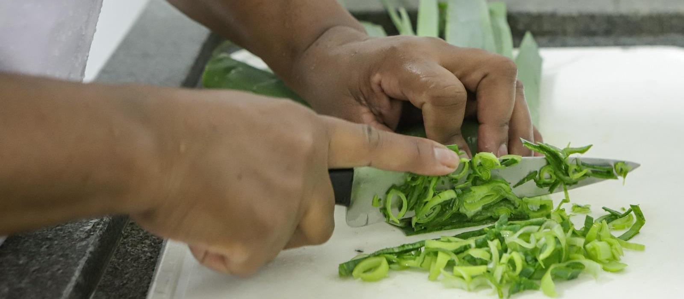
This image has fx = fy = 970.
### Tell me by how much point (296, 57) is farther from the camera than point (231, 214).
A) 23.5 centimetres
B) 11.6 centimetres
A

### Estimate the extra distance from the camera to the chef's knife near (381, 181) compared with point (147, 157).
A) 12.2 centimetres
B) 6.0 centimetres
A

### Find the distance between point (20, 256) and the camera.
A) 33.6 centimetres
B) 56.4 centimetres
B

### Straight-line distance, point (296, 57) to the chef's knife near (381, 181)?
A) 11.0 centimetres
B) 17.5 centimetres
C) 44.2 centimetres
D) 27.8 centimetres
B

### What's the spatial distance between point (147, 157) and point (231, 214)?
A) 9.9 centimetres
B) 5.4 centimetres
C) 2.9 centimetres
B

